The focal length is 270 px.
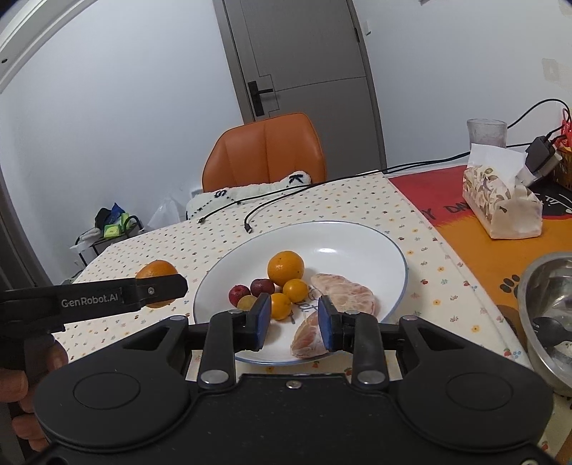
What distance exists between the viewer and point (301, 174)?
0.806 m

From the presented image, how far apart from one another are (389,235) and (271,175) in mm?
672

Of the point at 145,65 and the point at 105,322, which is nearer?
the point at 105,322

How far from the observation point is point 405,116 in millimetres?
1249

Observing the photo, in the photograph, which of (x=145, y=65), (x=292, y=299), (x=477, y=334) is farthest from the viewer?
(x=145, y=65)

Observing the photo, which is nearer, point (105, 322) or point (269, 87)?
point (105, 322)

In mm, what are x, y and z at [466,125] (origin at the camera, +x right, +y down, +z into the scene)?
(638, -411, 778)

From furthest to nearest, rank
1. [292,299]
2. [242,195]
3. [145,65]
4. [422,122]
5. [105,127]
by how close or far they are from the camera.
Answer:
[105,127] > [145,65] > [422,122] > [242,195] > [292,299]

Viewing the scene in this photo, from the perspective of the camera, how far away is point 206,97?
1.499 metres

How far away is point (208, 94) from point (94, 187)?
1.174 meters

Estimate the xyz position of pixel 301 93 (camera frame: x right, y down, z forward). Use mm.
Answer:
(48, -910, 1529)

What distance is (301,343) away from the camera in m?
0.169

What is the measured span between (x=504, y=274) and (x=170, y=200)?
1759 millimetres

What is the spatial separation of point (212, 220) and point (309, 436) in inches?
21.37

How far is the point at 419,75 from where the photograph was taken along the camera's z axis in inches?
37.69

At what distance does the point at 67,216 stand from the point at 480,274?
2.698m

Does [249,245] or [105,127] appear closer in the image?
[249,245]

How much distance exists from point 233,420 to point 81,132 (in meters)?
2.310

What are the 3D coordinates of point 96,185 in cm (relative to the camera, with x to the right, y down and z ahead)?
(-156.9, -40.0, 166.2)

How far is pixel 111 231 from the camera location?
5.292 feet

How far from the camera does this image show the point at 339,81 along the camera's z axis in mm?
1503

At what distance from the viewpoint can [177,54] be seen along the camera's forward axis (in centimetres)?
133.0

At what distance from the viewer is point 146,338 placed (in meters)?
0.073
